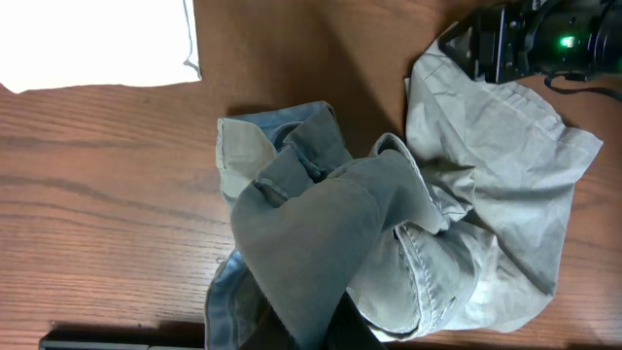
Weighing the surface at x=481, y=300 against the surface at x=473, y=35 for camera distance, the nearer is the surface at x=473, y=35.
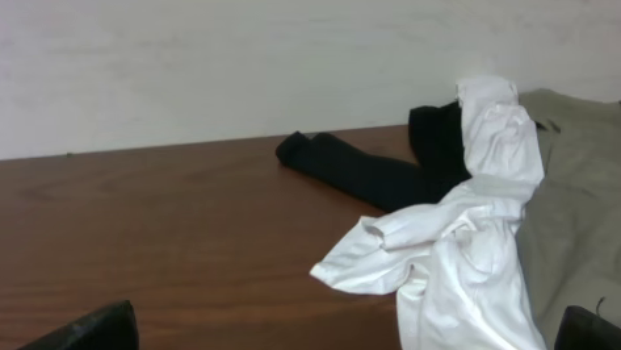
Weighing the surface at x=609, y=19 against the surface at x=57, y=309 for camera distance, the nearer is the surface at x=57, y=309.
